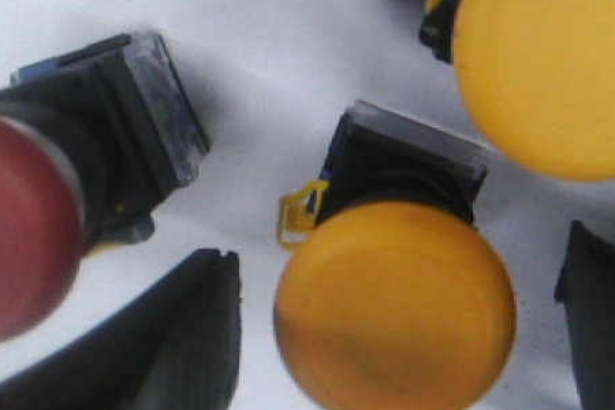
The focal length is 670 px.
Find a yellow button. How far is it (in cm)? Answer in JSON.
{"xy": [394, 306], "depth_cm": 10.3}
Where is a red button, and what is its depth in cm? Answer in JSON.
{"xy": [21, 222], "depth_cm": 9.8}
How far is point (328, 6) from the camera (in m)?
0.17
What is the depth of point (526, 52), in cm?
9.3
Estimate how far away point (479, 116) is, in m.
0.10
